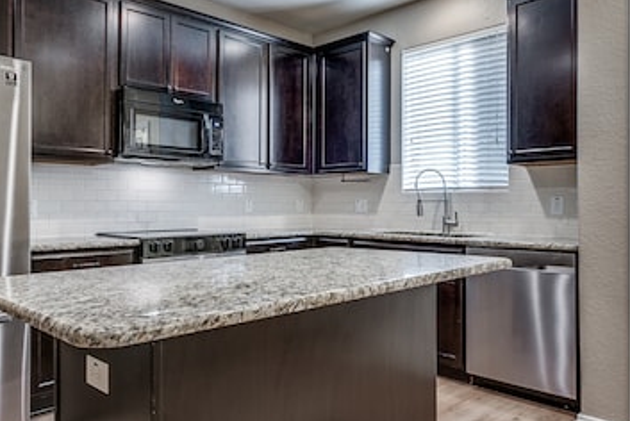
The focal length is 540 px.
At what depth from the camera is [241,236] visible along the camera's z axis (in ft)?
13.1

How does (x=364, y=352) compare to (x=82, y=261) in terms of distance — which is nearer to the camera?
(x=364, y=352)

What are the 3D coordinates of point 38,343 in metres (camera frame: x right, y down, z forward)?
(-1.51, 0.72, 2.91)

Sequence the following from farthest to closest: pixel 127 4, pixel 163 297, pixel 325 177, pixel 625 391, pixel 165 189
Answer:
pixel 325 177
pixel 165 189
pixel 127 4
pixel 625 391
pixel 163 297

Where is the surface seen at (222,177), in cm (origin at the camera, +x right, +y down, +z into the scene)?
(-80, -29, 460)

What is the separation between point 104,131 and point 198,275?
2124 millimetres

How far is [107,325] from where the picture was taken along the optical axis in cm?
98

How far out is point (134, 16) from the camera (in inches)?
140

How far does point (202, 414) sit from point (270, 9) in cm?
403

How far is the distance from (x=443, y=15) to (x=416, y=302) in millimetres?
2998

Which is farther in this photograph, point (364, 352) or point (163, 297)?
point (364, 352)

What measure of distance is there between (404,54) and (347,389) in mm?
3442

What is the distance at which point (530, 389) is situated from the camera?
3213 millimetres

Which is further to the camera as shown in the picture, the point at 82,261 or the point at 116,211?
the point at 116,211

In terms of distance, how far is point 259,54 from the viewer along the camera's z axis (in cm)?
444

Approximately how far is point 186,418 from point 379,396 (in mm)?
825

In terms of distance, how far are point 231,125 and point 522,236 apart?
7.57ft

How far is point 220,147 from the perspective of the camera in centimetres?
400

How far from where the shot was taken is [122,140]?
3.44 metres

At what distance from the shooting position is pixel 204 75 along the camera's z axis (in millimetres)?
3994

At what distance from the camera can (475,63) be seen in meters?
4.11

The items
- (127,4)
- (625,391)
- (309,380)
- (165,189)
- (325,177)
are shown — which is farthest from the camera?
(325,177)

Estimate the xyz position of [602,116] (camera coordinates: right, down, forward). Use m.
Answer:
(1.47, -0.48, 2.81)
